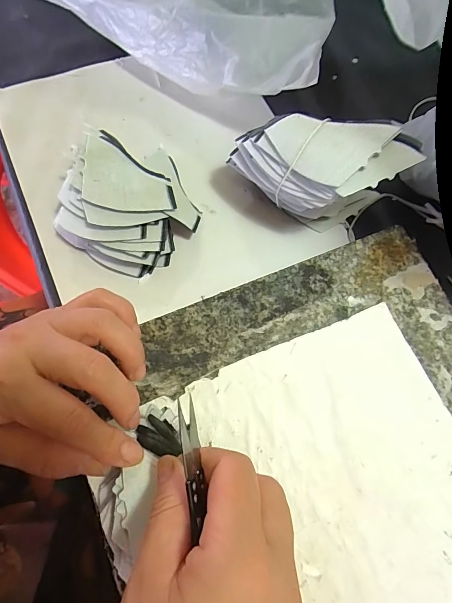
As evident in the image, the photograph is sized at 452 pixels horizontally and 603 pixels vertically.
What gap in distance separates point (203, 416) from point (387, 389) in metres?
0.137

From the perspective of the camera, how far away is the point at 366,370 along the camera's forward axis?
0.843ft

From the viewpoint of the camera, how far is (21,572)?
282 mm

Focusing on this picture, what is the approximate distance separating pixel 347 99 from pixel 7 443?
1.396 ft

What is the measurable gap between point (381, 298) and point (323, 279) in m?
0.048

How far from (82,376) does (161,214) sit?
0.155 meters

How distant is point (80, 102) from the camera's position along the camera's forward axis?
0.356 meters

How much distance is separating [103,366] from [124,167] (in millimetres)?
179

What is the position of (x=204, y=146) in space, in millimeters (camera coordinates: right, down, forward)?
(-22, -157, 350)

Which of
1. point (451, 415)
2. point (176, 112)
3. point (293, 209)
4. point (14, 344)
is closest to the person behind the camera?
point (14, 344)

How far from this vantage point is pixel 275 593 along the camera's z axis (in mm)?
125

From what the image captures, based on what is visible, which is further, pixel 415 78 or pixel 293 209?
pixel 415 78

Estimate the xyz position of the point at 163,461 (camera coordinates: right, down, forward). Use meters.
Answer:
(-0.034, 0.087, 0.187)

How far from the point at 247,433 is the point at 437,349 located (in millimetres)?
158

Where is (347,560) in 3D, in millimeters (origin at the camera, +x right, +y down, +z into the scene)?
(79, 167, 223)

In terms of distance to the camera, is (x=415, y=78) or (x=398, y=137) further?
(x=415, y=78)

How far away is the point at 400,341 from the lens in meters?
0.264

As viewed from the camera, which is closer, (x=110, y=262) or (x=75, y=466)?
(x=75, y=466)

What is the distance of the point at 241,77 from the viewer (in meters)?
0.303

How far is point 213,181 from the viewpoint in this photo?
13.20 inches

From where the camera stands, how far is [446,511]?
233 mm

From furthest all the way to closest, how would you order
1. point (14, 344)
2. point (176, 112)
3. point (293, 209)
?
1. point (176, 112)
2. point (293, 209)
3. point (14, 344)

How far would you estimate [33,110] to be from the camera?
0.349m
